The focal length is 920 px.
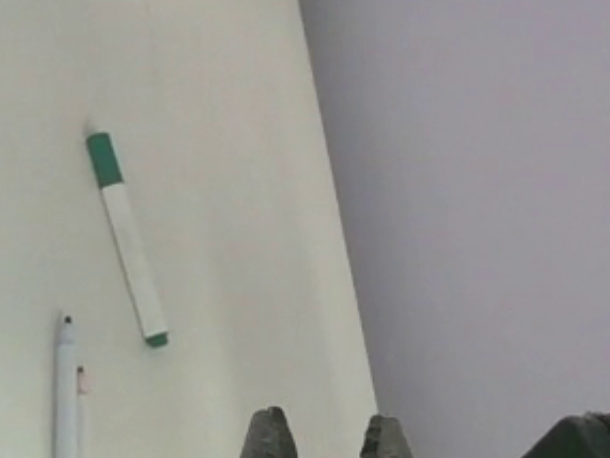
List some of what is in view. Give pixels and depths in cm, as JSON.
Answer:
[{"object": "green-ended pen", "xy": [127, 236], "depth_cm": 51.4}]

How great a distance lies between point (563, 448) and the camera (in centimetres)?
18.8

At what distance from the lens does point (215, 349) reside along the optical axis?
56.1 centimetres

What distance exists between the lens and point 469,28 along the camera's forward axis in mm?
801

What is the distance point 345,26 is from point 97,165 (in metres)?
0.41

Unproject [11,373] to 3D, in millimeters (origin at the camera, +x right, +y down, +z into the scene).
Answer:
(-133, 66, 419)

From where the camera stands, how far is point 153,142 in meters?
0.58

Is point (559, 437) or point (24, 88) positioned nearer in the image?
point (559, 437)

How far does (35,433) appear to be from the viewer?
42.1 centimetres

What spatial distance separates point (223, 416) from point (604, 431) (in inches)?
14.87

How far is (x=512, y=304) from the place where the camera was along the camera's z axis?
2.414 feet

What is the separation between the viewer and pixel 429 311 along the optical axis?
30.32 inches

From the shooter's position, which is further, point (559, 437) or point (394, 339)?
point (394, 339)

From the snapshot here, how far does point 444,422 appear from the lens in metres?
0.75

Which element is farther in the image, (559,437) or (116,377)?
(116,377)

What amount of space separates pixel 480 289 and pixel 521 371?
0.08m

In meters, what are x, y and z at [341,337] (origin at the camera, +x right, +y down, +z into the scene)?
(0.029, 0.085, 0.707)

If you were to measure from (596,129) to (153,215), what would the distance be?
0.37m
